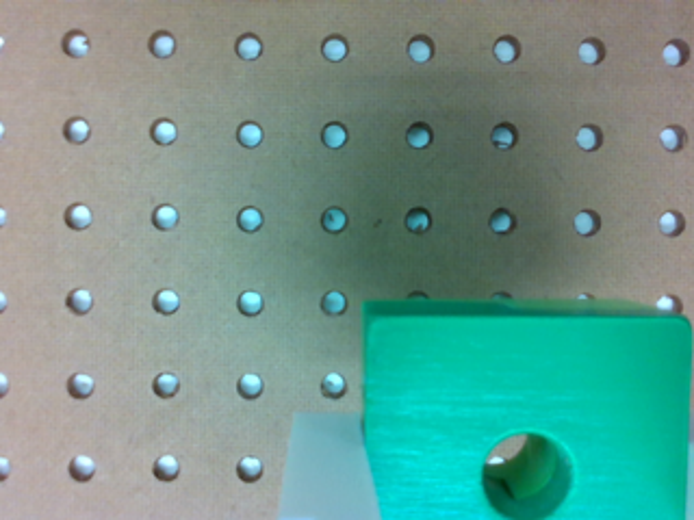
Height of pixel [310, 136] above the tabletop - 0.0 cm
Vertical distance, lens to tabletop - 20.0 cm
